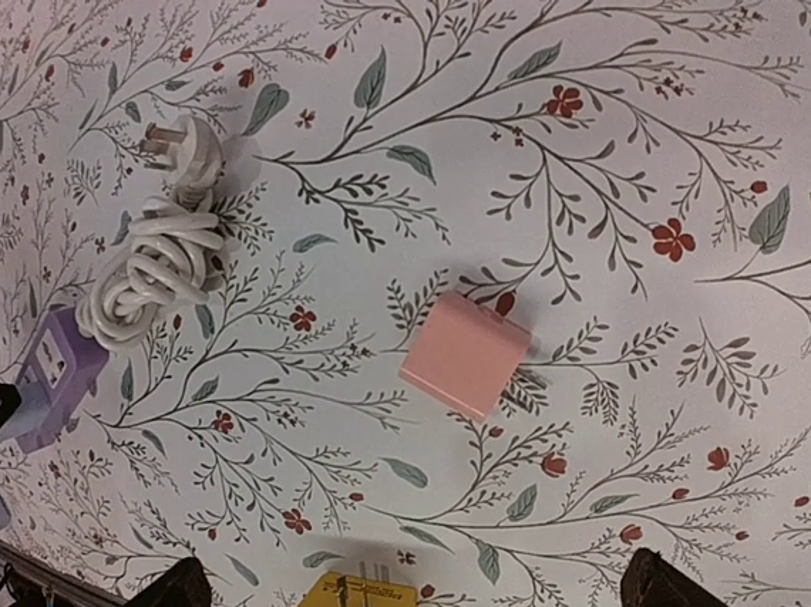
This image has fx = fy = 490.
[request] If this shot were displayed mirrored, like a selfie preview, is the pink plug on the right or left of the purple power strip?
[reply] left
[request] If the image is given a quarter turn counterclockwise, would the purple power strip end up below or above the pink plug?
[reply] below
